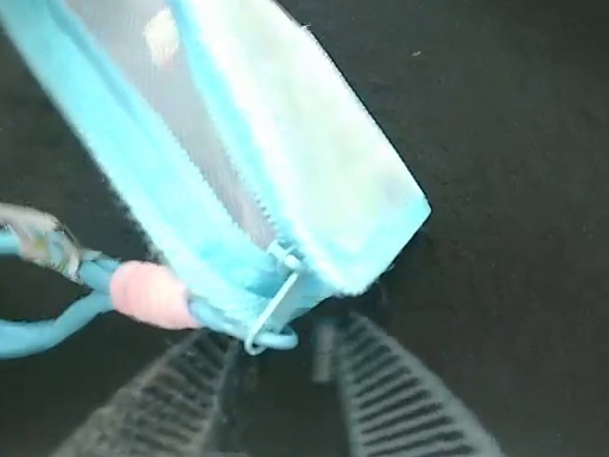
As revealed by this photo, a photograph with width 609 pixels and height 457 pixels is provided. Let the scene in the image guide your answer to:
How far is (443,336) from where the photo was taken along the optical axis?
0.27 m

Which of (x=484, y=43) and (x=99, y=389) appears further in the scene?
(x=484, y=43)

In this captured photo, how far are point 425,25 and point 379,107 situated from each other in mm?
72

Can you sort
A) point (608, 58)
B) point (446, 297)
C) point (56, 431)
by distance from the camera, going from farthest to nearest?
point (608, 58) → point (446, 297) → point (56, 431)

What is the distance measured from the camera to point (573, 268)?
30.1 cm

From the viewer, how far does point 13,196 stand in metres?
0.25

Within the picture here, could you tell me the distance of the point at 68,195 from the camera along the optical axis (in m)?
0.25

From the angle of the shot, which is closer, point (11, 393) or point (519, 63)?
point (11, 393)

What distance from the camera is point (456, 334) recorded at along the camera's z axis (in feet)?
0.89

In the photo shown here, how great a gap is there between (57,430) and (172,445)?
0.536 feet

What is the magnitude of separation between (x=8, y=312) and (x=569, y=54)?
359mm

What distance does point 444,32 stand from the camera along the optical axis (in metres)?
0.34

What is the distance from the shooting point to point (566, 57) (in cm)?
35.5

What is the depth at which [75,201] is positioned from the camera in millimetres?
253

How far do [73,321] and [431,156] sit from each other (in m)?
0.20

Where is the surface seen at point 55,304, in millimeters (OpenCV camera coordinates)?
(-109, 33, 236)

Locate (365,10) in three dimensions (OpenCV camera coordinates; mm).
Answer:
(37, -133, 331)

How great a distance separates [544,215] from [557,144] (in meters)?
0.05

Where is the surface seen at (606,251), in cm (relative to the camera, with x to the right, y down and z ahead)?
(17.3, 1.3, 31.0)

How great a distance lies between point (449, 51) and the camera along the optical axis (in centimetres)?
33.5

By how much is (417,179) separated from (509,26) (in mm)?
138

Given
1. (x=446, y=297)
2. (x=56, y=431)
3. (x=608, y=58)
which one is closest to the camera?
(x=56, y=431)

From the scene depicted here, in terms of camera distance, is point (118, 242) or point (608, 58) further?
point (608, 58)
